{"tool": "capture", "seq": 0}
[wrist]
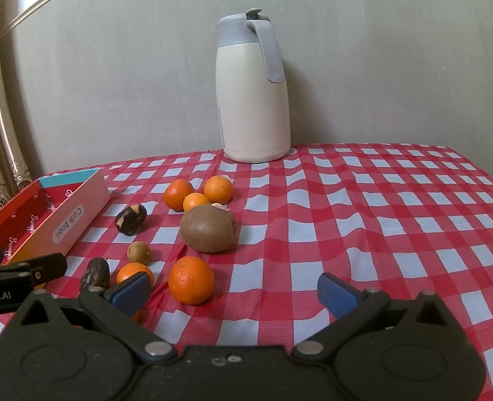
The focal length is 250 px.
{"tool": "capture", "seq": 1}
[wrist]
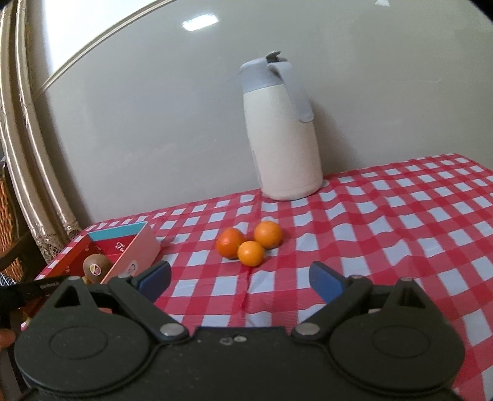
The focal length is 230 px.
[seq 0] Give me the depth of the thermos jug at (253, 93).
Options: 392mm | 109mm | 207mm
392mm
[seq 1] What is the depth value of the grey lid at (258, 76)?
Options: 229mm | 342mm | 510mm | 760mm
342mm
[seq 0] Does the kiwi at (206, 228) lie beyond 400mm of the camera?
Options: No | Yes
No
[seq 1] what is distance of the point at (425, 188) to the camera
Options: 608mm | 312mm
312mm
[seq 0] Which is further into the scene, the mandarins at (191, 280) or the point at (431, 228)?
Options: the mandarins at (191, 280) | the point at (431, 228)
the point at (431, 228)
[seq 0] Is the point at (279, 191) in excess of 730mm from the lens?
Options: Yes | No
No
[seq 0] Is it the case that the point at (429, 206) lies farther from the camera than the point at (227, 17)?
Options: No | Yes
No
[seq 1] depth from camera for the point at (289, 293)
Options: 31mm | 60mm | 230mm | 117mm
230mm
